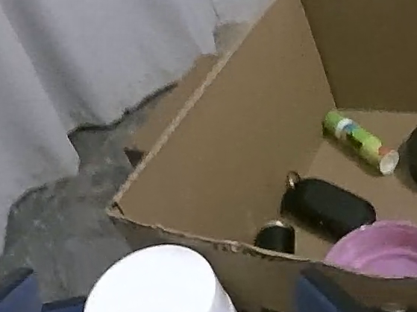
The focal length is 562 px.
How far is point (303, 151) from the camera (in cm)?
36.1
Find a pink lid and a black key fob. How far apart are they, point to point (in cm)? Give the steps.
Pink lid: pixel (394, 252), depth: about 27.5 cm
Black key fob: pixel (328, 206), depth: about 31.4 cm
Difference across the image: about 3.4 cm
Depth difference = 31.4 - 27.5 = 3.9 cm
Distance = sqrt(difference across the image^2 + depth difference^2) = sqrt(3.4^2 + 3.9^2) = 5.2 cm
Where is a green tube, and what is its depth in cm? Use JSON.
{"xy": [358, 139], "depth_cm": 34.5}
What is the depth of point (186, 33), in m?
1.422
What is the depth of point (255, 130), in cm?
31.2
